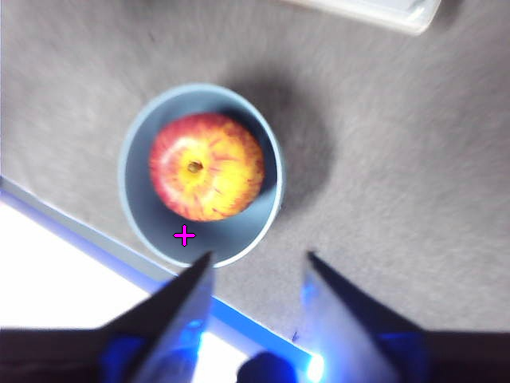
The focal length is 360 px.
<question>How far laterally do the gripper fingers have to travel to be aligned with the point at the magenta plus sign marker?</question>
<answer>To be in line with the point at the magenta plus sign marker, the fingertips should slide 5.9 centimetres left.</answer>
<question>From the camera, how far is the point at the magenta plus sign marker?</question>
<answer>The distance between the lens and the point at the magenta plus sign marker is 27.5 centimetres.</answer>
